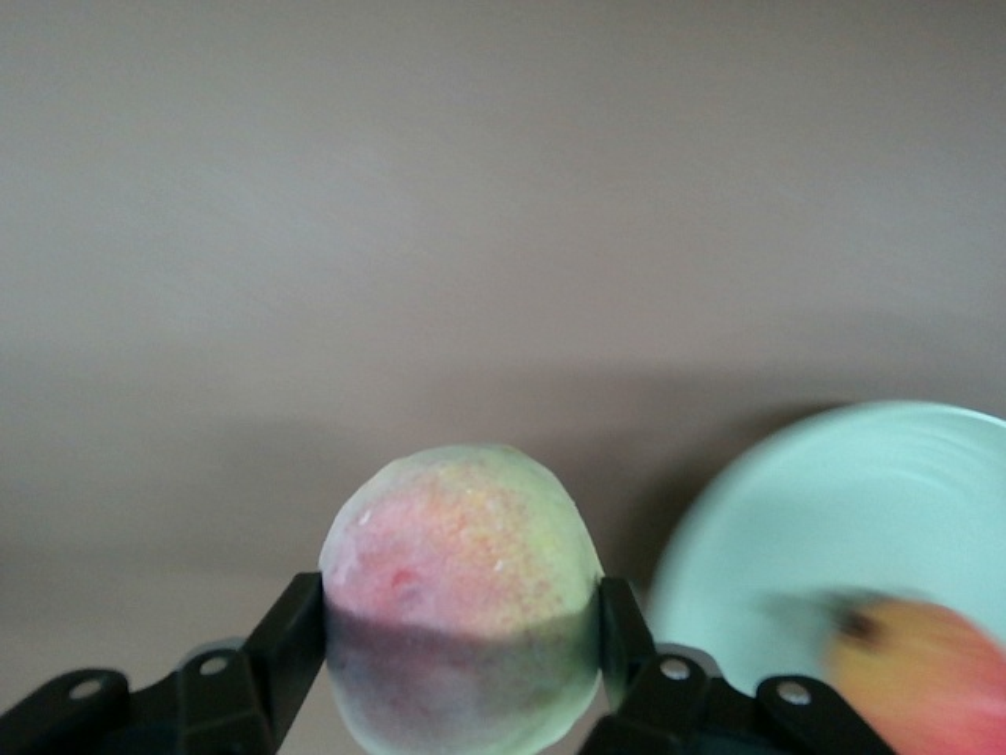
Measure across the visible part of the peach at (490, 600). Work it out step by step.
Real span ≈ 6.1 cm
Edges: (326, 600), (594, 600)
Span in pixels = 594 - 326 = 268 px
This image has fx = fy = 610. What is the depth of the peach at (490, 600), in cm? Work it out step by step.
Distance = focal length × real span / span in pixels = 610 × 6.1 / 268 = 13.9 cm
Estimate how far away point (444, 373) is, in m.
0.298
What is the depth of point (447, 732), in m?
0.126
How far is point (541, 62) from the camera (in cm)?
27.8
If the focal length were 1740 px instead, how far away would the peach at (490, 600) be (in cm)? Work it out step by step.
Distance = focal length × real span / span in pixels = 1740 × 6.1 / 268 = 39.6 cm
